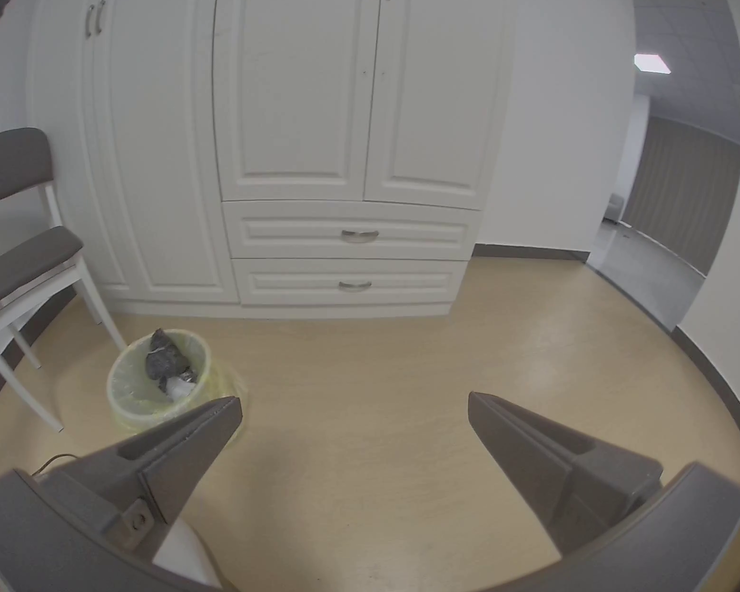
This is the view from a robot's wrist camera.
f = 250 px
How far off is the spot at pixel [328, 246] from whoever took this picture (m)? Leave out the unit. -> 0.721
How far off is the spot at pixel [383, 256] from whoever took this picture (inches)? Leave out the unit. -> 30.6
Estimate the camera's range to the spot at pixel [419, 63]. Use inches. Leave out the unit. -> 17.9
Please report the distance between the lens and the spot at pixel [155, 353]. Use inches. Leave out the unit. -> 15.9
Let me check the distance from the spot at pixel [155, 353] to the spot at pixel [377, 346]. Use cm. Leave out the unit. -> 64.0
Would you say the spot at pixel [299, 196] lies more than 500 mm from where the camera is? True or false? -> true
